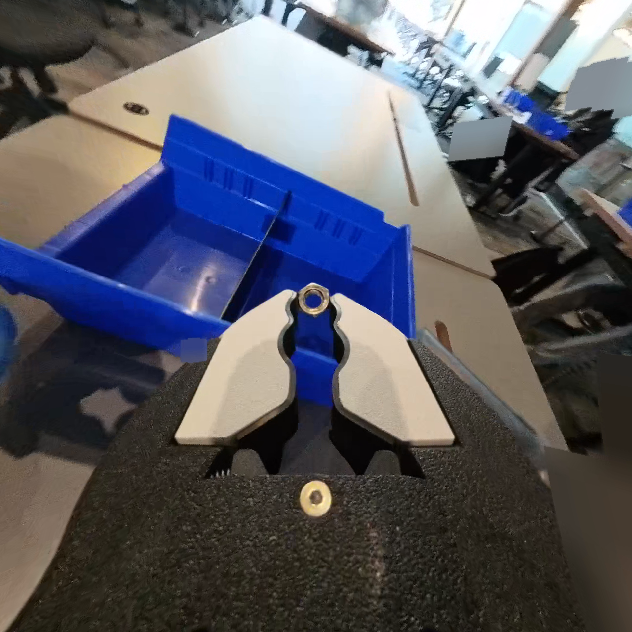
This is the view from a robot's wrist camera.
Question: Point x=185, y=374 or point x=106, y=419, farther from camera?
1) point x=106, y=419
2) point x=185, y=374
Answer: 1) point x=106, y=419

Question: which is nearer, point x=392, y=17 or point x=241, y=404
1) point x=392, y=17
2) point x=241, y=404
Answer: 2) point x=241, y=404

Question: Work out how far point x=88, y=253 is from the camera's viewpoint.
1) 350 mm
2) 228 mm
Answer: 2) 228 mm

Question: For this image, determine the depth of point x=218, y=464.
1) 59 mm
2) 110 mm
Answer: 1) 59 mm

